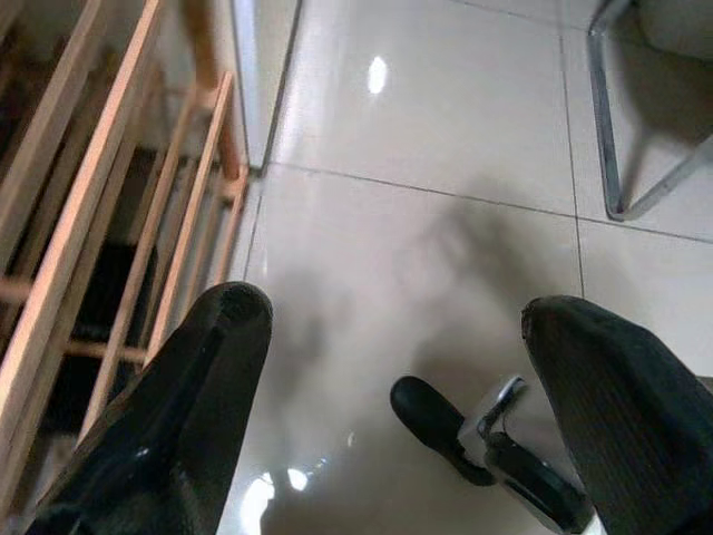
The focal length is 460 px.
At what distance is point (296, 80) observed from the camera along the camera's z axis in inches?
32.04

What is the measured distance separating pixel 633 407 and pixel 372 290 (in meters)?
0.649

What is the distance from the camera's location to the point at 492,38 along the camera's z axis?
920 millimetres

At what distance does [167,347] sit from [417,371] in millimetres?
641

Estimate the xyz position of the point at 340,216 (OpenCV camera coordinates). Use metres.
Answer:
(-0.033, -0.081, 0.744)

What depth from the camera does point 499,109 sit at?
2.854 ft

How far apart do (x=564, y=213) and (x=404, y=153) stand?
31.0 cm

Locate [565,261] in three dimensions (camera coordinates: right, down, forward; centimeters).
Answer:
(35.7, -0.9, 79.0)

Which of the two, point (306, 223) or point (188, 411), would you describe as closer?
point (188, 411)

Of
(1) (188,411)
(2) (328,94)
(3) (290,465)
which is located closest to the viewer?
(1) (188,411)

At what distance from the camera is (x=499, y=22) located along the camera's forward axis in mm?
934

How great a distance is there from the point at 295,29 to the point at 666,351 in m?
0.925

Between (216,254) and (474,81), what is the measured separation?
1.935ft

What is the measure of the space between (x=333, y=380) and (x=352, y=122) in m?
0.448

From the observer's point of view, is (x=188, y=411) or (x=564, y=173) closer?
(x=188, y=411)

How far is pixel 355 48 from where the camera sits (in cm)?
86.1

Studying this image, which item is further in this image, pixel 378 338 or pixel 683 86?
pixel 683 86

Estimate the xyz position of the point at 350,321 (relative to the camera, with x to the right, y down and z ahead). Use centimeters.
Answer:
(-1.5, 8.4, 69.3)

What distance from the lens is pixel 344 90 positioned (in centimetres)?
82.7

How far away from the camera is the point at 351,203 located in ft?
2.479

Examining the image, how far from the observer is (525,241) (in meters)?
0.790

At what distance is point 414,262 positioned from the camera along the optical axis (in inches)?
29.27

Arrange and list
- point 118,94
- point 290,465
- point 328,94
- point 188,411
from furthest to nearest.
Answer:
1. point 328,94
2. point 290,465
3. point 118,94
4. point 188,411
